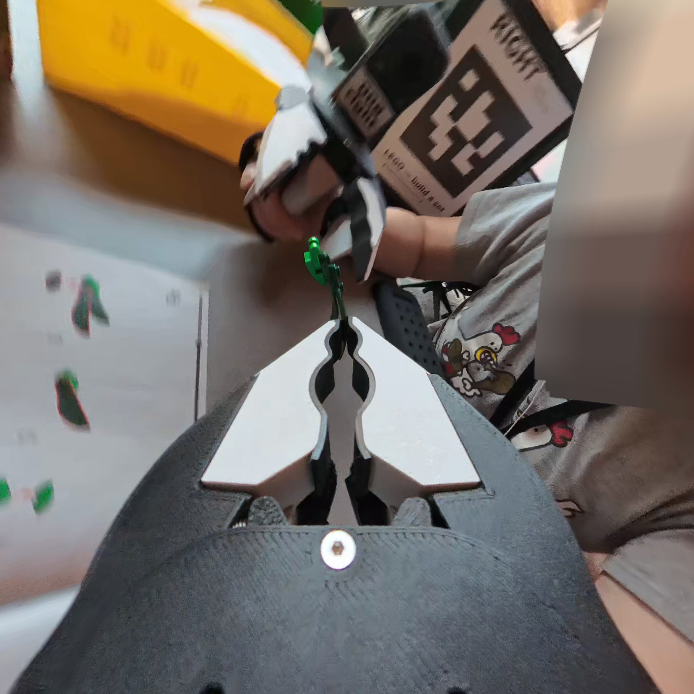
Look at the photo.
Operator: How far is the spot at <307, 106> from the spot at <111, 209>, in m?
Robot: About 0.162 metres
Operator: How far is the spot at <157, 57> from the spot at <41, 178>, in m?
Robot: About 0.134 metres
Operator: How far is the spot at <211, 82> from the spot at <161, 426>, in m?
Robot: About 0.292 metres
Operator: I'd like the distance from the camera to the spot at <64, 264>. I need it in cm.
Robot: About 18.3 centimetres
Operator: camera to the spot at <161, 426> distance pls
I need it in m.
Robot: About 0.178 metres
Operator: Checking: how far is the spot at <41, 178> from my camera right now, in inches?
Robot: About 7.7 inches
